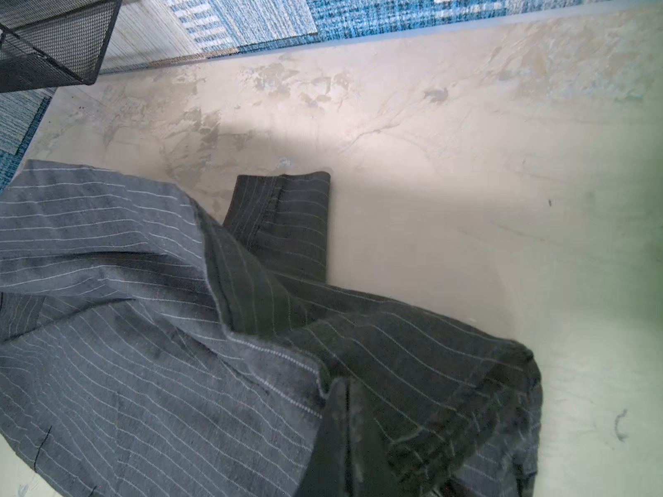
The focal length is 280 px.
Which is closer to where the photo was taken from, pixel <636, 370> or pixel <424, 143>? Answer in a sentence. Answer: Pretty sure it's pixel <636, 370>.
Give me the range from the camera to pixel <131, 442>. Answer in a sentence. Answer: It's roughly 25.0 cm from the lens.
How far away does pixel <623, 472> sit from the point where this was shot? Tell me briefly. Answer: 14.8 cm.
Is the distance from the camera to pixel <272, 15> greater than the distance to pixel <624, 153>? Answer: Yep
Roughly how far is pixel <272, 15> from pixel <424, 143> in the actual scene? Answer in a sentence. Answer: They're about 26.1 cm apart.
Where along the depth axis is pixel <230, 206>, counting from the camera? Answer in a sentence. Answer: It's 30.7 cm away.
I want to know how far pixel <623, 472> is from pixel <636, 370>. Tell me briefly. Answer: Straight line: 5.3 cm.
